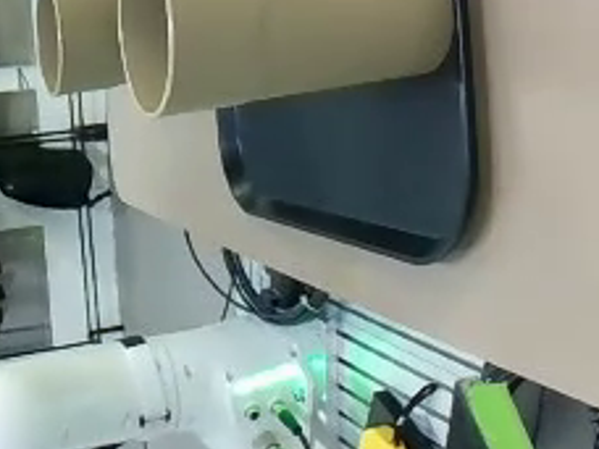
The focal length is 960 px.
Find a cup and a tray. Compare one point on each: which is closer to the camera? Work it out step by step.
Cup: at (227, 22), depth ≈ 42.6 cm
Tray: at (366, 166), depth ≈ 58.0 cm
Depths: 42.6 < 58.0
Closer: cup
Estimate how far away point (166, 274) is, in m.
3.74
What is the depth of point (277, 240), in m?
0.72
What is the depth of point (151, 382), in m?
0.97
